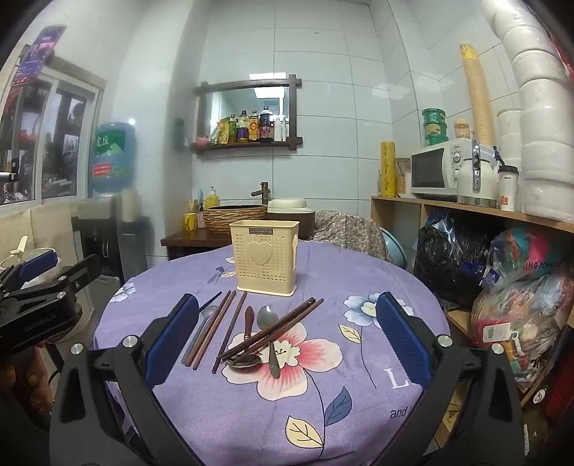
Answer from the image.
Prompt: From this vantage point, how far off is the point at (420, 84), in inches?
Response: 38.9 in, roughly.

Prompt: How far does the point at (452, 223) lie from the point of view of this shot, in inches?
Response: Its depth is about 27.9 in.

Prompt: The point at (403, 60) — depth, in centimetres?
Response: About 100.1 cm from the camera.

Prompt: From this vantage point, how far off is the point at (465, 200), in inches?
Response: It's roughly 22.3 in from the lens.

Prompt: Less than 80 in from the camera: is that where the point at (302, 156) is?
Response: yep

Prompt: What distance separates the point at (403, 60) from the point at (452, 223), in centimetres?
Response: 118.7 cm

